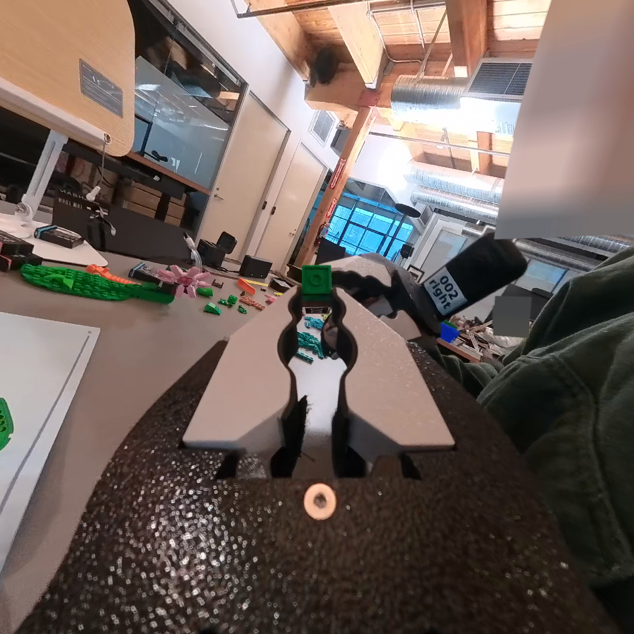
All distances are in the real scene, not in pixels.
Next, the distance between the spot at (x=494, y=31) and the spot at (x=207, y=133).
341.3 centimetres.
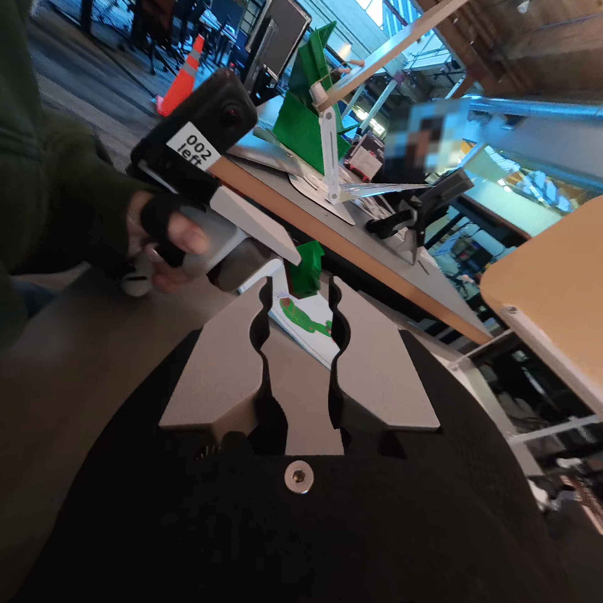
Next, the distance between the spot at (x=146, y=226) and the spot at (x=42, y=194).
4.8 centimetres.
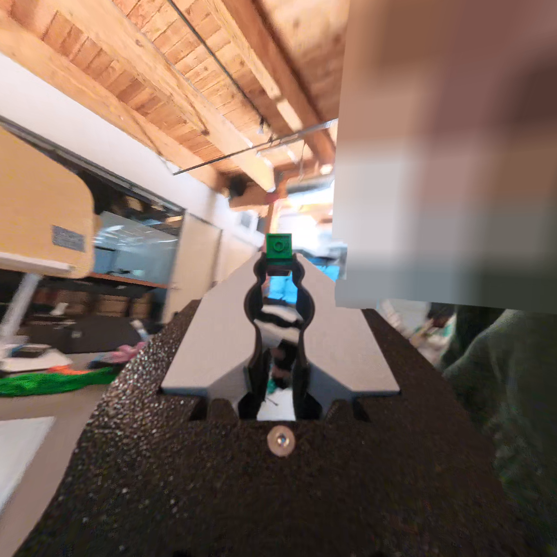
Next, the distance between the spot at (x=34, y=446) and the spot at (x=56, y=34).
437.0 centimetres.
